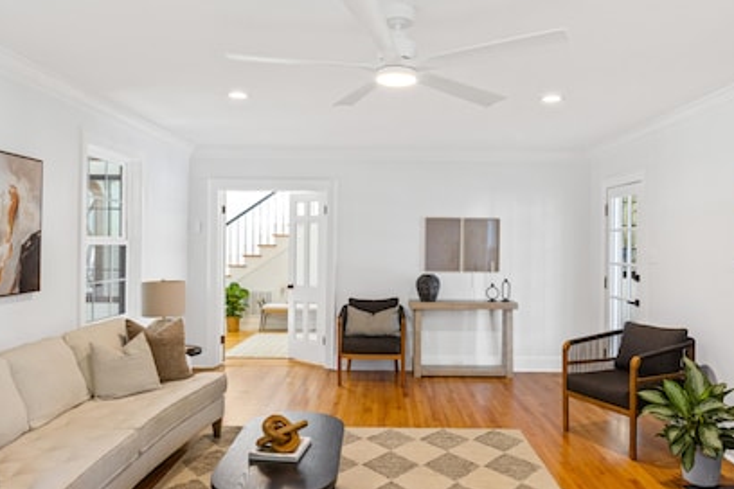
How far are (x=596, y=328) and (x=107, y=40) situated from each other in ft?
17.2

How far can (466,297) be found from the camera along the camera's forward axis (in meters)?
6.23

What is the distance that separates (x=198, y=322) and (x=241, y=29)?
409 cm

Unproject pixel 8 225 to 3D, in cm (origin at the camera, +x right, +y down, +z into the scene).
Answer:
(-203, -10, 330)

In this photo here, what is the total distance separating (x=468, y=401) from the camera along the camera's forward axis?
198 inches

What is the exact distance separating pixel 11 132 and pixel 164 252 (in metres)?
2.28

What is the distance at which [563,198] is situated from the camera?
620cm

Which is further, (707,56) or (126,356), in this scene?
(126,356)

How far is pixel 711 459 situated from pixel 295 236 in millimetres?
4606

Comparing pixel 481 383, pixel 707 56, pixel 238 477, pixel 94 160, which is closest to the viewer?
pixel 238 477

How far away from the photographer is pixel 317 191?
6.34 meters

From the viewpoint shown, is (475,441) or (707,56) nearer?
(707,56)

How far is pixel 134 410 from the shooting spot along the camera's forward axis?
125 inches

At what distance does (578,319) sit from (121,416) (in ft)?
15.8

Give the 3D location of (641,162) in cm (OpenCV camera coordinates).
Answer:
(243, -72, 495)

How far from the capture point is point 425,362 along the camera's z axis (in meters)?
6.18

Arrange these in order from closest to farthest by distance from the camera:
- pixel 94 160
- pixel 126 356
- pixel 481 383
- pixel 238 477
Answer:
pixel 238 477
pixel 126 356
pixel 94 160
pixel 481 383

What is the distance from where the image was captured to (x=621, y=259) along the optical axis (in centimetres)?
542

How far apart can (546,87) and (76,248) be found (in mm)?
3400

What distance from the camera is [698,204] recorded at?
13.2 ft

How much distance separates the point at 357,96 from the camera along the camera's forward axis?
9.78 feet

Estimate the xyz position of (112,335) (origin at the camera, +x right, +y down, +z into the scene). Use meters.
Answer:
(-1.71, 0.61, 3.87)

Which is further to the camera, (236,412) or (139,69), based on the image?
(236,412)
